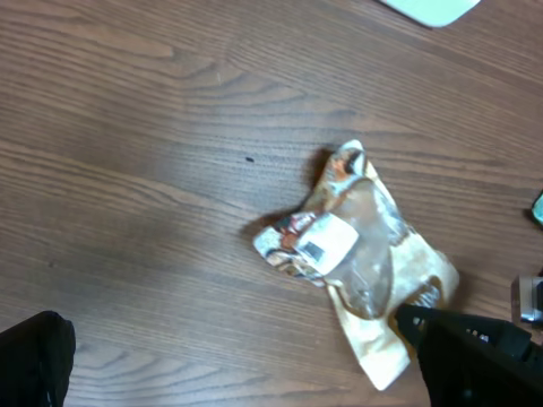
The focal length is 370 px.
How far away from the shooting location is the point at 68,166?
312 millimetres

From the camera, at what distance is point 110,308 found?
330 millimetres

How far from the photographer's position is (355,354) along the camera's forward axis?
15.48 inches

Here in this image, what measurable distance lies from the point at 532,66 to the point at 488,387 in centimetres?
46.4

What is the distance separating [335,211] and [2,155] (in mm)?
300

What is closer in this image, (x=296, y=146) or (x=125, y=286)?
(x=125, y=286)

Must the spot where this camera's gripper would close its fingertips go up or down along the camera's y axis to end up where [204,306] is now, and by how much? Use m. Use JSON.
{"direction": "down", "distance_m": 0.066}

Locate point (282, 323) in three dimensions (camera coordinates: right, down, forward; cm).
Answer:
(1.0, 12.2, 37.3)

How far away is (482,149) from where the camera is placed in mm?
415

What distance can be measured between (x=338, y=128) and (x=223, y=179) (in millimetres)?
126

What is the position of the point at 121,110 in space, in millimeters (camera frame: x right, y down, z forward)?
(-135, -84, 320)

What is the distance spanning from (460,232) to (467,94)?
14.8 centimetres

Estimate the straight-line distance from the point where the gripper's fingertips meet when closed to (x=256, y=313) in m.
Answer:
0.281

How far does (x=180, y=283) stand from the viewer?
1.129 feet

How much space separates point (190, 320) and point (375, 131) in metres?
0.263

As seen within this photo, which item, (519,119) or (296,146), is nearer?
(296,146)

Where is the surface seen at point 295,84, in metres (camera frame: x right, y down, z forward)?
(0.023, -0.115, 0.358)

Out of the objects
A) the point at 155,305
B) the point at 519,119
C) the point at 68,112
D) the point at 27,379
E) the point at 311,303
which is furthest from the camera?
the point at 519,119

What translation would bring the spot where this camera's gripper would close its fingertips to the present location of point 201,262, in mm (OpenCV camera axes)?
(-59, 23, 253)

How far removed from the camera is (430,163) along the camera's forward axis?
1.314 ft

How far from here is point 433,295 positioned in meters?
0.405

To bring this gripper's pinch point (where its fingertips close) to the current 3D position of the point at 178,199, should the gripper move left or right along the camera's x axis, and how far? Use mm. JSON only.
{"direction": "left", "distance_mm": 79}

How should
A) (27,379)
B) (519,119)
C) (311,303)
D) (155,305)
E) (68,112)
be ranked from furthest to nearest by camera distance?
(519,119) > (311,303) > (155,305) > (68,112) > (27,379)

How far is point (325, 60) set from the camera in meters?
0.364

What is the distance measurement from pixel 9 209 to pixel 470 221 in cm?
46.0

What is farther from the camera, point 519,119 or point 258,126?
point 519,119

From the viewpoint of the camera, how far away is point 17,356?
0.072 meters
